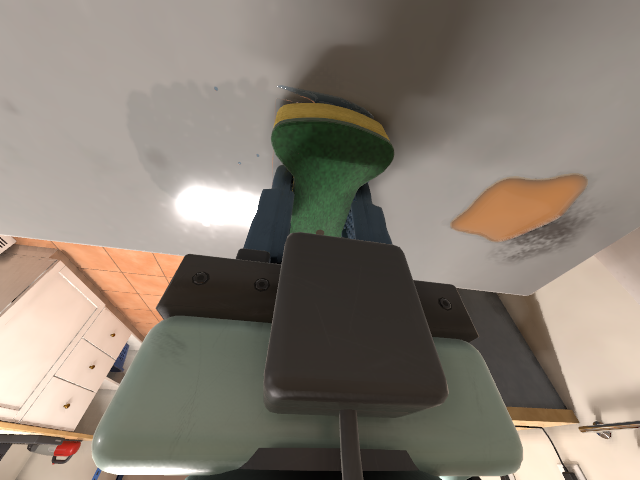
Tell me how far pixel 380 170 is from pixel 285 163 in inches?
1.98

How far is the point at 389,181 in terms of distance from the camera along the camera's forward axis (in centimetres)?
16.0

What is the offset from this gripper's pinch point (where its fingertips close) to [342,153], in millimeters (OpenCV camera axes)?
(11, -9, -41)

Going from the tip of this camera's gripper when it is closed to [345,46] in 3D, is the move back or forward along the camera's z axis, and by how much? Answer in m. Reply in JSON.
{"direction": "back", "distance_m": 0.046}

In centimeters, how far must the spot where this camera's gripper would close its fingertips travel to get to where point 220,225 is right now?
9.6

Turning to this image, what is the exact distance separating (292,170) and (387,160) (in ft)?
0.16

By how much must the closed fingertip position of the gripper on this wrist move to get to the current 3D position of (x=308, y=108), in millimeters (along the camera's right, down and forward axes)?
(-6, -33, -38)

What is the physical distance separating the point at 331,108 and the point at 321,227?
0.07 meters

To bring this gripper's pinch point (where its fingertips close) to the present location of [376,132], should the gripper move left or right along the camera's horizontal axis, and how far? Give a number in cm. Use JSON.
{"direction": "right", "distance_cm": 2.9}

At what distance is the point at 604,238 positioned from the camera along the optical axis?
0.20m

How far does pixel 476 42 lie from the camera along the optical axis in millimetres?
107

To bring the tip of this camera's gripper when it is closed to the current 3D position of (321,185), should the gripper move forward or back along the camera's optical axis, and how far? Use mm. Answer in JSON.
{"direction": "back", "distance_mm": 29}

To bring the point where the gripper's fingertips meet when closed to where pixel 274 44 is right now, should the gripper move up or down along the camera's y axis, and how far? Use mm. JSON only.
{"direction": "up", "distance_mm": 59}

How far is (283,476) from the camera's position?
3.9cm

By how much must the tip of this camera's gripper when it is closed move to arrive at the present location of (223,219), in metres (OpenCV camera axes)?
(-0.080, 0.018, 0.033)

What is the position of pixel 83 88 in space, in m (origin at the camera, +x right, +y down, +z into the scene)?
(-0.128, -0.082, 0.122)

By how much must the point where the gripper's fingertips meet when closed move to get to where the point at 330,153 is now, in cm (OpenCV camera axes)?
(0.5, -0.9, -4.1)

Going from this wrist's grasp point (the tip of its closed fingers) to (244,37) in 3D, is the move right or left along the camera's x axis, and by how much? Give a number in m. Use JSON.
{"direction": "left", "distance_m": 0.036}

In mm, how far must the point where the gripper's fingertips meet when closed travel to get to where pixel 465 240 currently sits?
143

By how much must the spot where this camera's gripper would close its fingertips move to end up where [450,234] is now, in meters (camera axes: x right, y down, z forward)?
(0.114, 0.030, 0.042)
